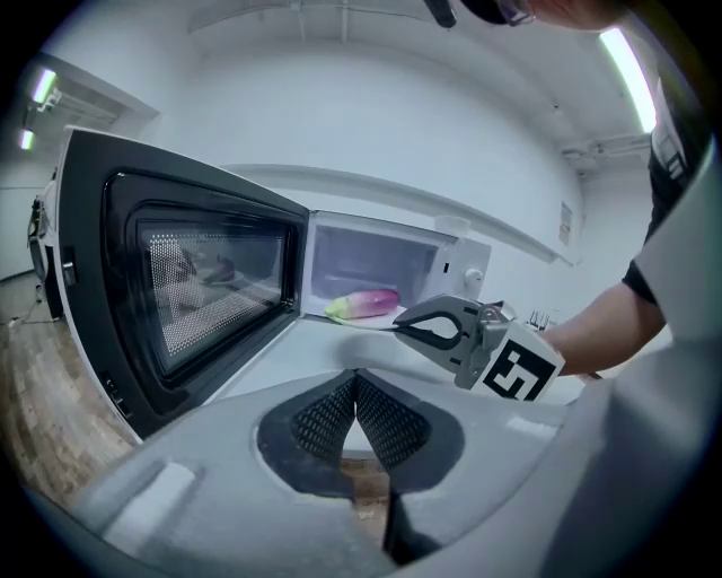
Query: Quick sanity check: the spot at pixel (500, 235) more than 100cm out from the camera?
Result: Yes.
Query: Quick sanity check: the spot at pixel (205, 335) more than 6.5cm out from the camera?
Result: Yes.
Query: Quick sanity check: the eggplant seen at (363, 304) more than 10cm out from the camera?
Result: Yes.
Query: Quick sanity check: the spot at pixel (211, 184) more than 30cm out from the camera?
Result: No.
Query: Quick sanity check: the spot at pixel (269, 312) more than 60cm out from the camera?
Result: No.
